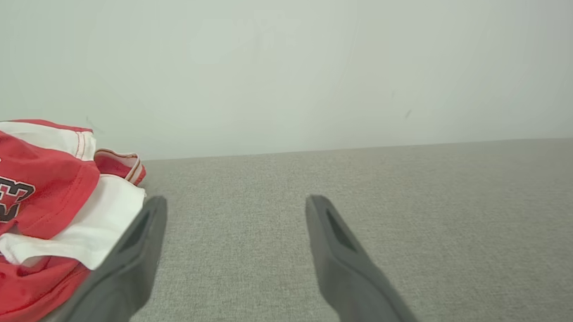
Operator: What's the camera's distance to point (286, 263) (millimetres)? Format: JSON
Robot: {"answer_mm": 271}
Operator: What depth would a depth sensor at the camera report for point (458, 51) (millimetres)? Format: JSON
Robot: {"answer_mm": 639}
Operator: Ranking point (117, 285) and point (167, 317) by distance from the camera, which comes out farther? Format: JSON
Robot: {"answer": "point (167, 317)"}
Operator: What depth does the camera see point (179, 76) at (millimetres)? Format: JSON
Robot: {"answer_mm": 600}
Operator: Give me the depth of point (429, 79). In millimetres, please. Format: JSON
Robot: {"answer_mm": 651}
Operator: What's the z-distance of point (110, 53) from the camera (millimetres)? Format: JSON
Robot: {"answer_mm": 573}
